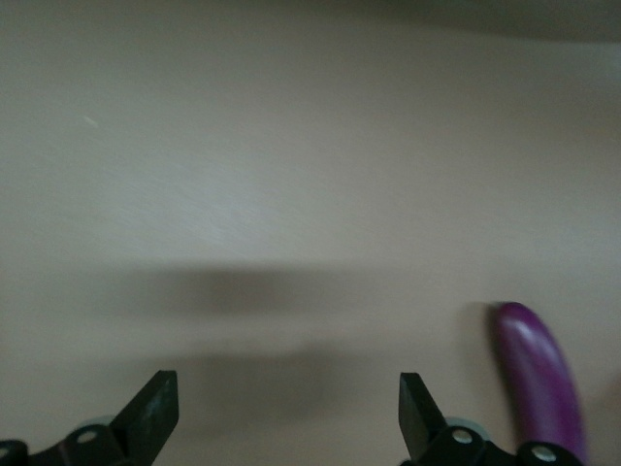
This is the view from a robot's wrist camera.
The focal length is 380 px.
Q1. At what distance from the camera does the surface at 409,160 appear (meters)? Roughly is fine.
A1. Seen from the camera, the surface at 409,160 lies at a depth of 0.27 m.

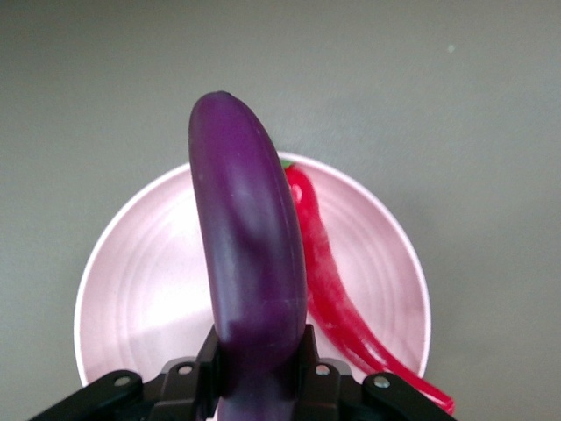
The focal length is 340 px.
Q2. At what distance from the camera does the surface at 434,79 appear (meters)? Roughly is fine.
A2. Seen from the camera, the surface at 434,79 lies at a depth of 0.22 m.

